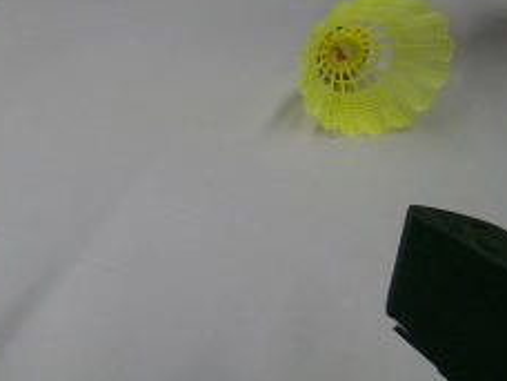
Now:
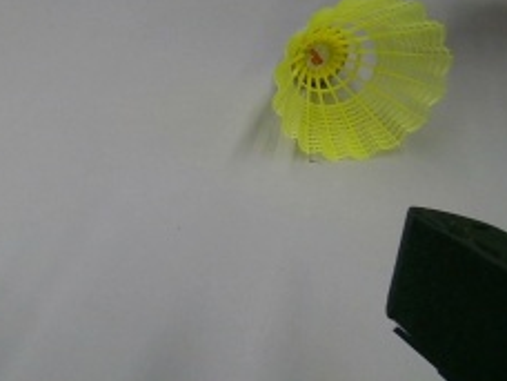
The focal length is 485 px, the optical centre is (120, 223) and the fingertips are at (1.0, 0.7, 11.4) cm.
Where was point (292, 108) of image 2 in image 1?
[315, 93]
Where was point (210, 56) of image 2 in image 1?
[246, 56]
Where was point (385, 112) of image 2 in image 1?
[399, 97]
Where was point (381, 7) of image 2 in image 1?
[393, 3]
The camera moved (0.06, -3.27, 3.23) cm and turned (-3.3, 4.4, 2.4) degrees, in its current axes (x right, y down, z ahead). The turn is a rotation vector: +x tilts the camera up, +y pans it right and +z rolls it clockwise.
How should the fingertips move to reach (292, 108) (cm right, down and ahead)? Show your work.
Same point in image 1: (315, 93)
Lens distortion: small
Corrected for the turn = (315, 93) rotated by (3.3, -4.4, -2.4) degrees = (270, 59)
Disparity in y = 59 - 108 = -49 px
Pixels from centre = 59 - 223 = -164 px
Depth = (focal length * move down - pixels from centre * move ahead) / disparity = (485 * (-3.27) - (-164) * 3.23) / (-49) = (-1585.95 - (-529.72)) / (-49) = -1056.23 / (-49) = 21.6 cm
Right of the camera = (x - centre x) * depth / focal length = (292 - 120) * 21.6 / 485 = 7.7 cm
Down from the camera = (y - centre y) * depth / focal length = (108 - 223) * 21.6 / 485 = -5.1 cm
Offset = (right, down, depth) - fingertips = (7.7, -5.1, 21.6) - (1.0, 0.7, 11.4) = (6.7, -5.8, 10.2) cm
Between the fingers? no
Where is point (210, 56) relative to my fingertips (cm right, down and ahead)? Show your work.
Same point in image 1: (246, 56)
Lens distortion: small
Corrected for the turn = (246, 56) rotated by (3.3, -4.4, -2.4) degrees = (202, 23)
Disparity in y = 23 - 56 = -33 px
Pixels from centre = 23 - 223 = -200 px
Depth = (focal length * move down - pixels from centre * move ahead) / disparity = (485 * (-3.27) - (-200) * 3.23) / (-33) = (-1585.95 - (-646)) / (-33) = -939.95 / (-33) = 28.5 cm
Right of the camera = (x - centre x) * depth / focal length = (210 - 120) * 28.5 / 485 = 5.3 cm
Down from the camera = (y - centre y) * depth / focal length = (56 - 223) * 28.5 / 485 = -9.8 cm
Offset = (right, down, depth) - fingertips = (5.3, -9.8, 28.5) - (1.0, 0.7, 11.4) = (4.3, -10.5, 17.1) cm
Between the fingers? no
